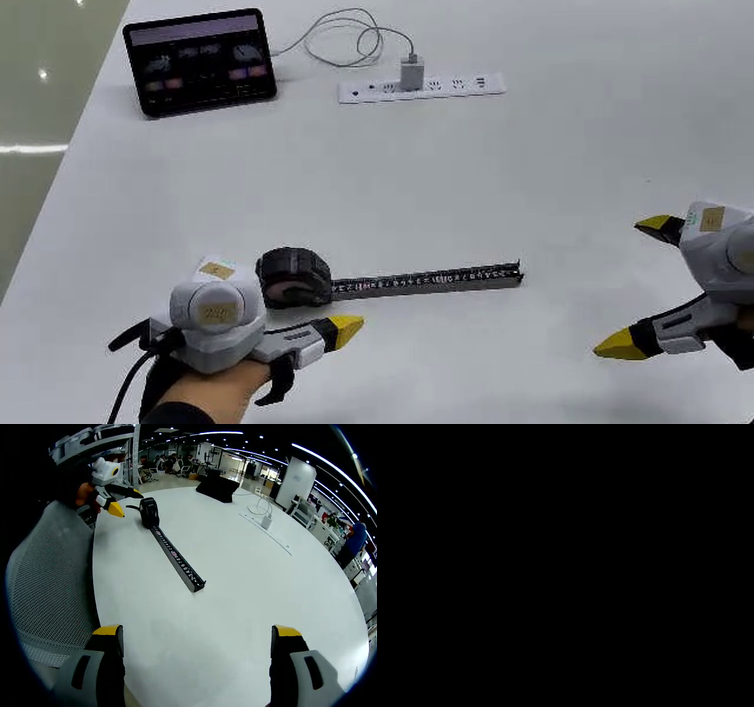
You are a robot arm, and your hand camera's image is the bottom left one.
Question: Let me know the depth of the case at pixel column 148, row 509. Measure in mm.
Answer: 312

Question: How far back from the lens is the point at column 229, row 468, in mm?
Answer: 4262

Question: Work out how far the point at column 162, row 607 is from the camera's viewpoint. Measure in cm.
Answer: 20.8

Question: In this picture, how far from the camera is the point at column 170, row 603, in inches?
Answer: 8.4

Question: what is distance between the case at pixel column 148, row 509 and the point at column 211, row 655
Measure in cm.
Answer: 37.3

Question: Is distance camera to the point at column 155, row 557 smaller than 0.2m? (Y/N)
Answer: N.

